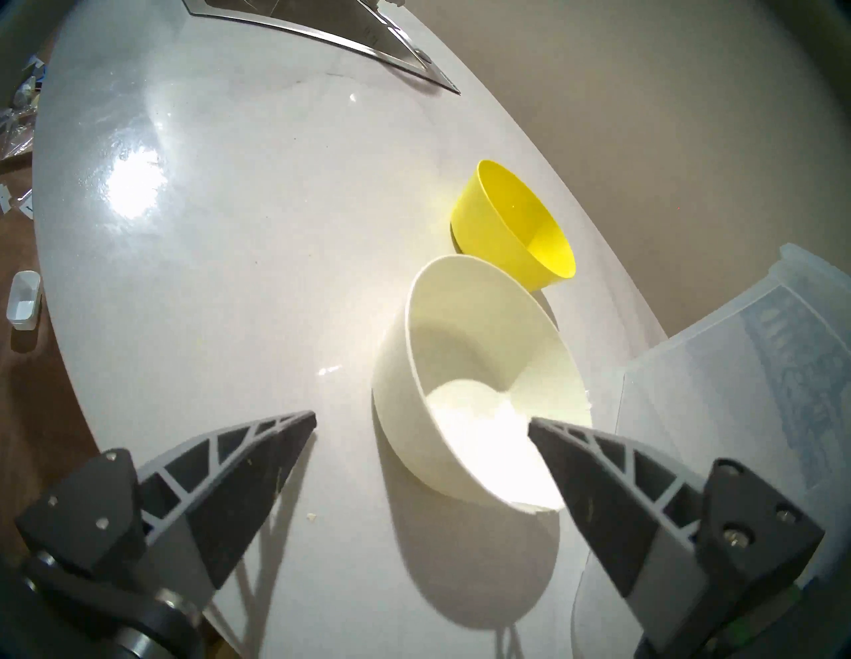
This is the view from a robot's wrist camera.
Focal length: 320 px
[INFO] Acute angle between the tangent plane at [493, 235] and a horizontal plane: 76 degrees
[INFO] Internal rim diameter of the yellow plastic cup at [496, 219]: 112 mm
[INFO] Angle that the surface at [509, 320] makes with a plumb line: 16 degrees
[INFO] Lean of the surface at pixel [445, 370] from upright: 85 degrees
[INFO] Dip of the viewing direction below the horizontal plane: 41 degrees
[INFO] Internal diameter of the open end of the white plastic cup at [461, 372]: 112 mm
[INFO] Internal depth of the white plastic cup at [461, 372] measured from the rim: 44 mm
